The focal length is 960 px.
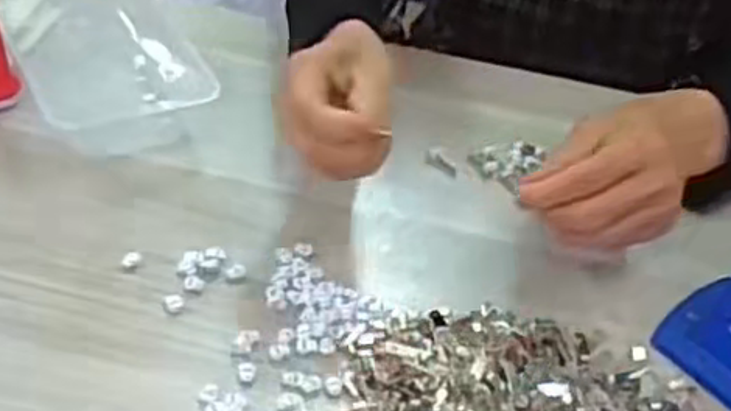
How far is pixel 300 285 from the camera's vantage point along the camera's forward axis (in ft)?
1.734

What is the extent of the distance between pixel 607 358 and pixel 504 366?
0.071 meters

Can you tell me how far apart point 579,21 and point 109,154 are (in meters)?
0.405

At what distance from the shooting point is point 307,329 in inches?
19.96

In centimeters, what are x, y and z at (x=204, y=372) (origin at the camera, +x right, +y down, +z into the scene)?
(-8.1, 8.4, 47.4)

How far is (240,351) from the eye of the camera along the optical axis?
489 mm

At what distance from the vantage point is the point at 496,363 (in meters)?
0.484

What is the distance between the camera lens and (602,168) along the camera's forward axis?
0.523 meters

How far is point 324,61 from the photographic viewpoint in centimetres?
52.3

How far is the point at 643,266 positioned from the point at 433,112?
185 millimetres

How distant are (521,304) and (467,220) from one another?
75 mm

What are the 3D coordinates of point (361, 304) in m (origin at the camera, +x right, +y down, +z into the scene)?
(-0.003, 0.054, 0.523)

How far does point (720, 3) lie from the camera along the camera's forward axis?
2.470 ft

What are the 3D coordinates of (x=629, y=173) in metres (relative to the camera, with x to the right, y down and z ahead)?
(0.138, -0.016, 0.520)

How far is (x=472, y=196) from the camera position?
2.015 feet

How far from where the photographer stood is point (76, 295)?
19.64 inches
